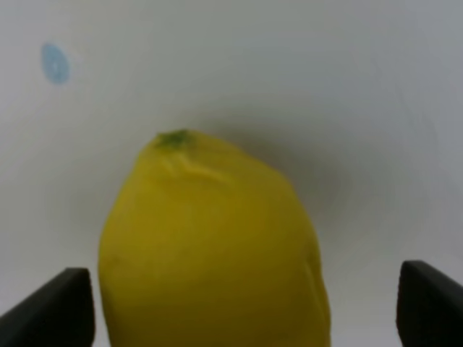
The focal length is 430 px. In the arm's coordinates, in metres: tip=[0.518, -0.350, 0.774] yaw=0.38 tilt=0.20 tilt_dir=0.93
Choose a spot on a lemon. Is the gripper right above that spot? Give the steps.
Lemon: at (214, 245)
Spot straight below the gripper: (247, 288)
Error right in the image ≈ -0.011 m
Error up in the image ≈ 0.019 m
Image right, in the arm's axes = (cos(yaw), sin(yaw)) = (cos(0.38), sin(0.38)) = (0.929, 0.371)
Image up, in the arm's axes = (-sin(yaw), cos(yaw)) = (-0.371, 0.929)
Move = error right × image right + error up × image up = -0.011 × (0.929, 0.371) + 0.019 × (-0.371, 0.929) = (-0.017, 0.014) m
Goal = tip + move = (0.518, -0.350) + (-0.017, 0.014) = (0.501, -0.336) m
Length of the move = √((-0.017)² + 0.014²) = 0.022 m
Lined up (within 0.02 m)? 0.022 ≥ 0.02, so no
